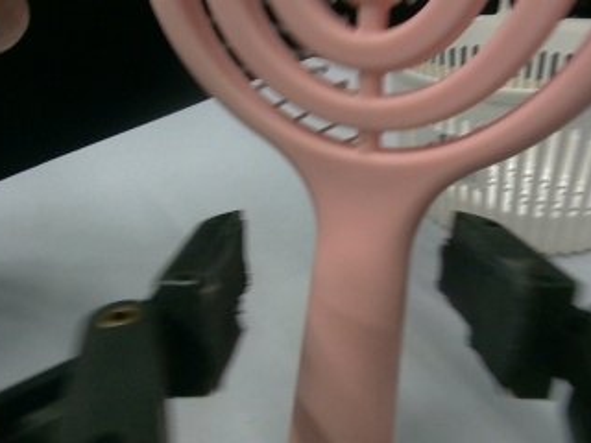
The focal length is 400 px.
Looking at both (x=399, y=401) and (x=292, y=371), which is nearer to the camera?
(x=399, y=401)

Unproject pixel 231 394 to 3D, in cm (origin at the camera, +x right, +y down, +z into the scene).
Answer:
(-3.1, 8.4, 19.6)

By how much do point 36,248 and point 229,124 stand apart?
0.783 feet

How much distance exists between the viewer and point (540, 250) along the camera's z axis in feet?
0.718

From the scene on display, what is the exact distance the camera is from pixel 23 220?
0.389 metres

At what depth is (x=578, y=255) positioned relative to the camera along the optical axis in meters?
0.219

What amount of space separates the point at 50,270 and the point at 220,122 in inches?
10.02

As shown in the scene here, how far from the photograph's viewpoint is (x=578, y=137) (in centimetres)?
17.8

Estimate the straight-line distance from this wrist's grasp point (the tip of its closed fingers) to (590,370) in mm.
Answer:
65

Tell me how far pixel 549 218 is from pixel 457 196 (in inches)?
1.88

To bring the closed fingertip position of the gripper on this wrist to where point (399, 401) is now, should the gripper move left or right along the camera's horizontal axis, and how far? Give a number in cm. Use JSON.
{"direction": "right", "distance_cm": 3.4}

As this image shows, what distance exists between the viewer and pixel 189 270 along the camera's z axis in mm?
75

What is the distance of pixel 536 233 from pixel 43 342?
0.973ft

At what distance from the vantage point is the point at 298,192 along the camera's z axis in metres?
0.328

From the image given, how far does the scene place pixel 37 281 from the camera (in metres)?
0.303

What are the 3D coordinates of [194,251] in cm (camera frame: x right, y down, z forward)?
(-2.0, 0.6, 8.2)

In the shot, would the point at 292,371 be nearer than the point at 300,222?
Yes

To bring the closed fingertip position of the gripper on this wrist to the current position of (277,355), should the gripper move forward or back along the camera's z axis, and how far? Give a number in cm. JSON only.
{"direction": "forward", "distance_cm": 9.6}

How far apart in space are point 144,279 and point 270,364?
12.2cm

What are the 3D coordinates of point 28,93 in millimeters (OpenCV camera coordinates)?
(-417, -201, 634)

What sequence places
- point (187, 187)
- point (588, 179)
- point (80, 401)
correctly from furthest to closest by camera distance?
point (187, 187) > point (588, 179) > point (80, 401)

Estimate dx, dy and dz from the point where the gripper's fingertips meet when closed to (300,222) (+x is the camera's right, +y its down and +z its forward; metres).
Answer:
(-0.008, -0.006, 0.183)

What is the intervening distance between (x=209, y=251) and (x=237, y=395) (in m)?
0.137

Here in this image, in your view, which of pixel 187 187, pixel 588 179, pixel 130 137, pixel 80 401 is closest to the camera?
pixel 80 401

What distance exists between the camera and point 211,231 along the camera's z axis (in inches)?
3.57

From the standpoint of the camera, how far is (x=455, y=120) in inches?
7.93

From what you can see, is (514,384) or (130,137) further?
(130,137)
